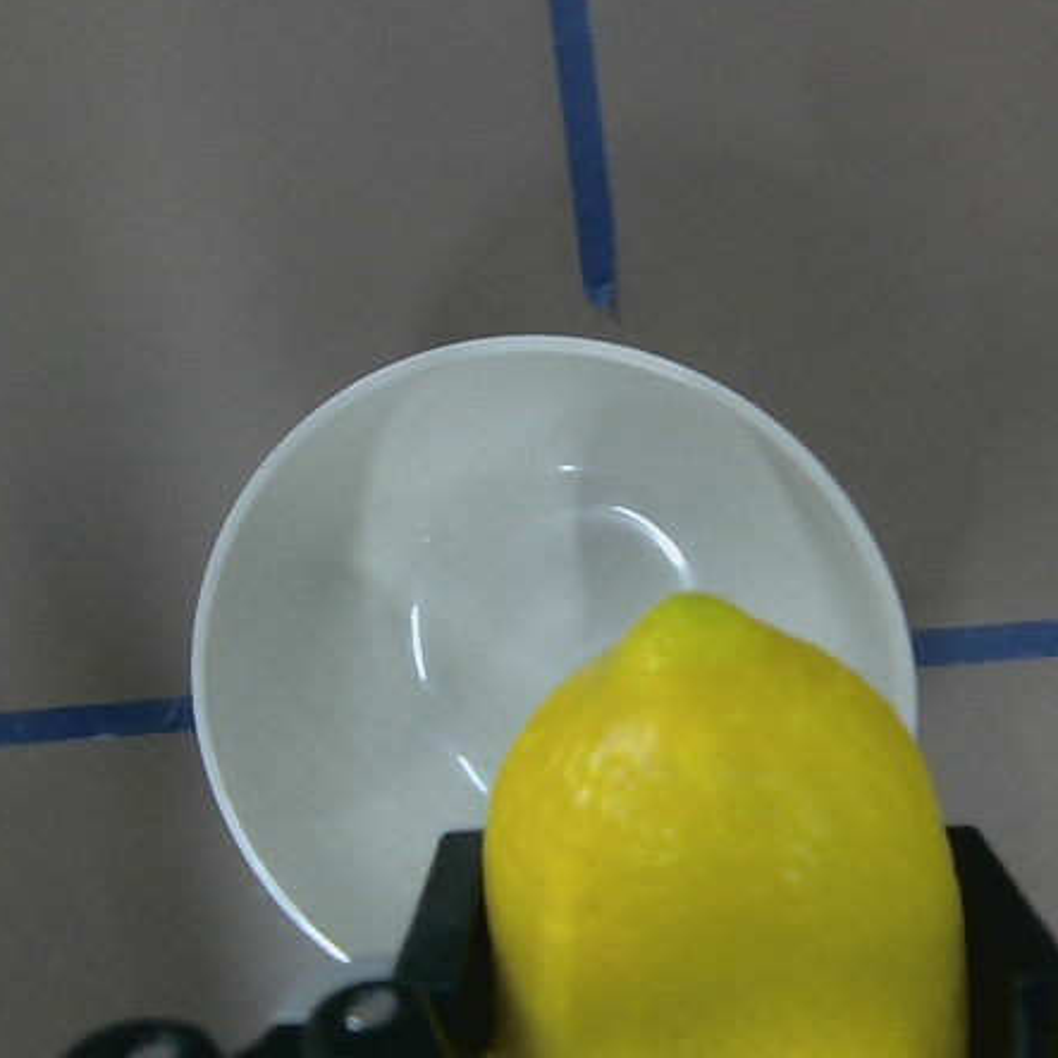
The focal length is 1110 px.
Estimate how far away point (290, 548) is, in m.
0.251
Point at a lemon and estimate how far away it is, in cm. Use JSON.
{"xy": [720, 872], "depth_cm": 12.7}
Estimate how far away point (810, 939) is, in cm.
12.6
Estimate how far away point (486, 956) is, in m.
0.139
